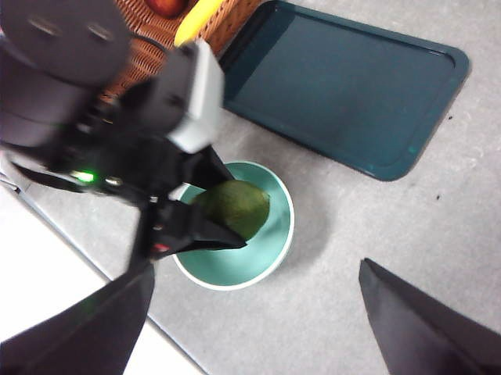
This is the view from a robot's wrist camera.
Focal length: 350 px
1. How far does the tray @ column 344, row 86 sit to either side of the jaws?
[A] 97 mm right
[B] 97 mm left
[A]
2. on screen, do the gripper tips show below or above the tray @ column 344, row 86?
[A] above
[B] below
[B]
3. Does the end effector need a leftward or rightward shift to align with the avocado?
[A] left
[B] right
[A]
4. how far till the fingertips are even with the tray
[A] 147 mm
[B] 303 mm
[B]
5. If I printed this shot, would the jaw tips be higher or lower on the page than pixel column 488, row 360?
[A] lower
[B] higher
[B]
